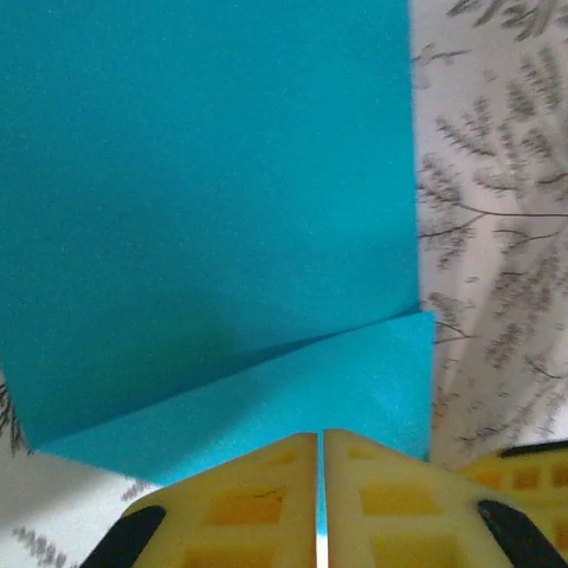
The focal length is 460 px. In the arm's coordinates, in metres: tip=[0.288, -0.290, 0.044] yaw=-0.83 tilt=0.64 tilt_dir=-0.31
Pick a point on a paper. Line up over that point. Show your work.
Paper: at (175, 180)
Spot straight below the gripper: (270, 414)
Gap right in the image ≈ -0.019 m
Gap up in the image ≈ 0.056 m
Image right, in the arm's axes = (cos(yaw), sin(yaw)) = (cos(-0.83), sin(-0.83)) = (0.675, -0.738)
Image up, in the arm's axes = (-sin(yaw), cos(yaw)) = (0.738, 0.675)
Move = gap right * image right + gap up * image up = -0.019 * (0.675, -0.738) + 0.056 * (0.738, 0.675) = (0.029, 0.052) m
Target = tip + move = (0.288, -0.290) + (0.029, 0.052) = (0.317, -0.238) m
Distance to move = sqrt(0.029^2 + 0.052^2) = 0.060 m
Lined up before moving (within 0.02 m)? 0.060 >= 0.02, so no
